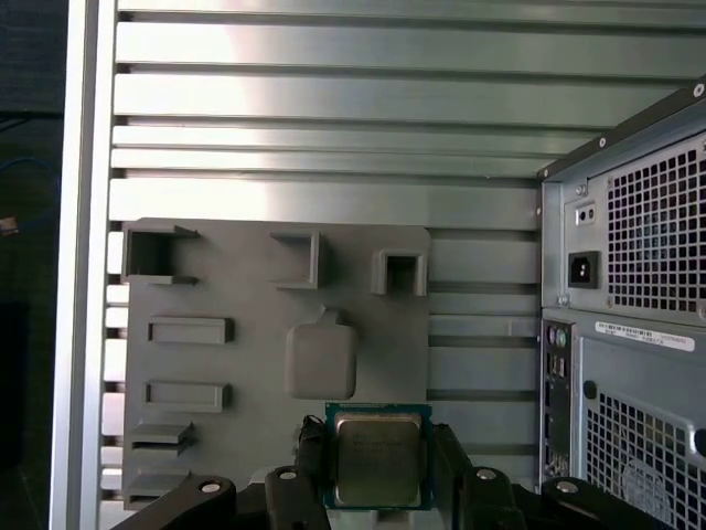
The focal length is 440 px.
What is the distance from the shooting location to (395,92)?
1.070 feet

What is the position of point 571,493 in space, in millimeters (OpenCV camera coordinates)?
(52, 53, 103)

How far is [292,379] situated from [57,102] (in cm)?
135.0

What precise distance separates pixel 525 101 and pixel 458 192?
8.7cm

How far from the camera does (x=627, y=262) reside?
0.239 meters

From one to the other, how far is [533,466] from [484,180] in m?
0.215

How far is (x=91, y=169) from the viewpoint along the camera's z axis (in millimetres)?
327

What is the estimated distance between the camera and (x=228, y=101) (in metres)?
0.325

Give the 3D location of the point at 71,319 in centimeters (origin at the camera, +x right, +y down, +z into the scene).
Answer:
(-21.0, 3.7, 32.1)

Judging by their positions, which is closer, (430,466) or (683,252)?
(430,466)

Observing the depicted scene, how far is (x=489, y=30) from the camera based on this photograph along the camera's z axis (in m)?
0.328

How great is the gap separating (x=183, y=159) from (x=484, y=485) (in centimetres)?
30.3

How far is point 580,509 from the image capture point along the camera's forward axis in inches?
3.81

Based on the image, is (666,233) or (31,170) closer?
(666,233)

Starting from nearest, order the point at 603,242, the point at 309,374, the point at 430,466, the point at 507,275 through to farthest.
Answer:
the point at 430,466
the point at 309,374
the point at 603,242
the point at 507,275

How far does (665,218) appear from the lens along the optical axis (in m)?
0.211

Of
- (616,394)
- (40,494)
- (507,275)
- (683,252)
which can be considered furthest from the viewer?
(40,494)

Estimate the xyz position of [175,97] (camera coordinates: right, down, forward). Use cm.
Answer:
(-13.3, -13.0, 32.5)

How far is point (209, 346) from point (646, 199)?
11.34 inches

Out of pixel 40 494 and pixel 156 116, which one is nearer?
pixel 156 116

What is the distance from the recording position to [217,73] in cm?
32.6

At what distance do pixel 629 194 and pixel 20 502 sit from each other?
1.506m

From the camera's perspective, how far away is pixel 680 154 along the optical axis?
0.201 meters
